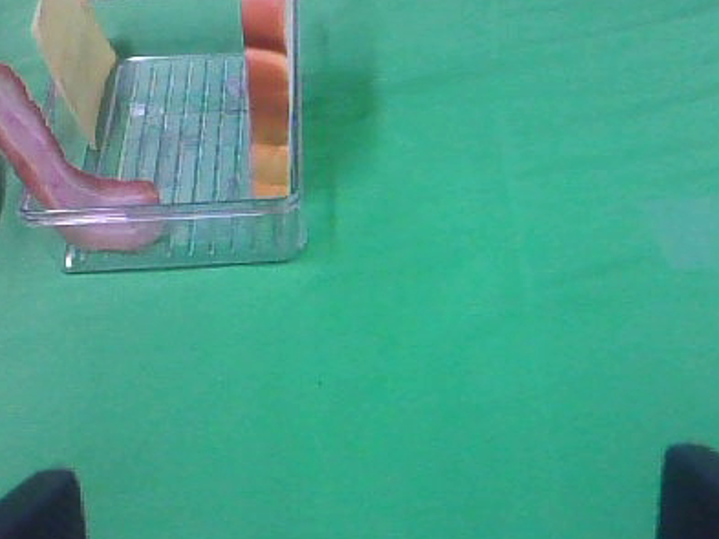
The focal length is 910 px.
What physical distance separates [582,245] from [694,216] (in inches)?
2.44

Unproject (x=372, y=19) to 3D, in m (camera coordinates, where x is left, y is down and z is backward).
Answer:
(-0.008, -0.161, -0.590)

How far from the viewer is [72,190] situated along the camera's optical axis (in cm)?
45.4

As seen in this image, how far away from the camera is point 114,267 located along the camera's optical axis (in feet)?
1.50

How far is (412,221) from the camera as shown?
47.5 centimetres

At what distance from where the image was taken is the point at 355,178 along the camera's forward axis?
0.50 m

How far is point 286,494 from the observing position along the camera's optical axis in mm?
378

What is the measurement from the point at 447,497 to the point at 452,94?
259 millimetres

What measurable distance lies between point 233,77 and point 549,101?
0.620ft

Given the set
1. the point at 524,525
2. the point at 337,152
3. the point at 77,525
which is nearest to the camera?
the point at 77,525

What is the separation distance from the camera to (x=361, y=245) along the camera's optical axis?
1.527 feet

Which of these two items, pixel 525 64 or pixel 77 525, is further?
pixel 525 64

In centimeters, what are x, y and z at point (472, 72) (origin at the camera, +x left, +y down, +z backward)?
(-6.8, -11.9, -55.2)

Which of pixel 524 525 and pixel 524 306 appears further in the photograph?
pixel 524 306

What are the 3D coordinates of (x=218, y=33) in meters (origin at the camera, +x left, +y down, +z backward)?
(0.089, -0.150, -0.584)

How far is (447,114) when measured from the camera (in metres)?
0.53

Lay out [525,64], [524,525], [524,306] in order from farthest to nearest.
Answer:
[525,64] > [524,306] > [524,525]

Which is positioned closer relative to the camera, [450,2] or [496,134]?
[496,134]

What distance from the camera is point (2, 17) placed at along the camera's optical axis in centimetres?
59.8

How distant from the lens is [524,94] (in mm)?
539

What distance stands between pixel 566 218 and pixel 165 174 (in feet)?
0.71

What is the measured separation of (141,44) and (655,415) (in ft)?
1.25

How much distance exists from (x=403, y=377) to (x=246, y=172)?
15.8 cm
